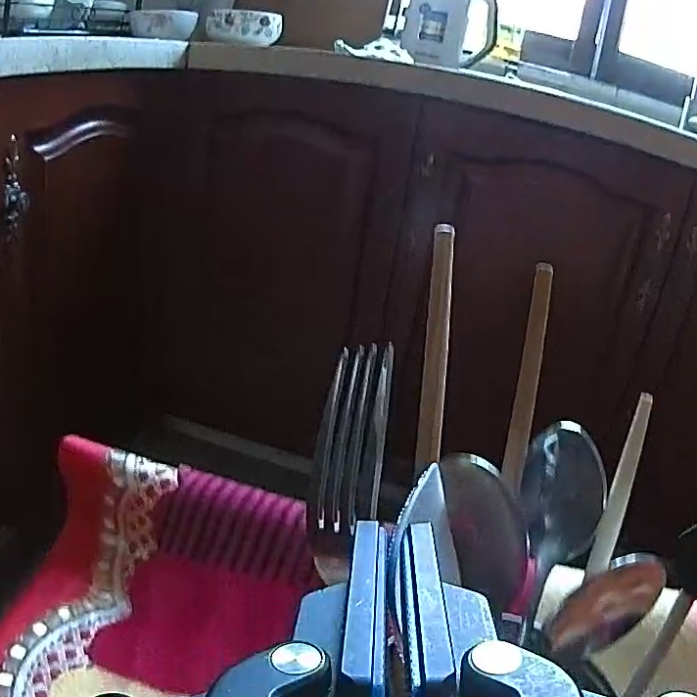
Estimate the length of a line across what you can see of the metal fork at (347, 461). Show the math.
Physical size ≈ 1.7 cm
Endpoints: (314, 458), (383, 465)
Size in the image = √((383 - 314)² + (465 - 458)²) = 69 px
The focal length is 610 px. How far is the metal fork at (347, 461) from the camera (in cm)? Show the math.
Distance from the camera = focal length · physical size / size in the image = 610 · 1.7 / 69 = 15.0 cm
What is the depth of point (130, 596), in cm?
29.7
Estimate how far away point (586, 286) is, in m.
0.869
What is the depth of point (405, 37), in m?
1.094
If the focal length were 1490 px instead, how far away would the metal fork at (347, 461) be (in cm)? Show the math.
Distance from the camera = focal length · physical size / size in the image = 1490 · 1.7 / 69 = 36.7 cm
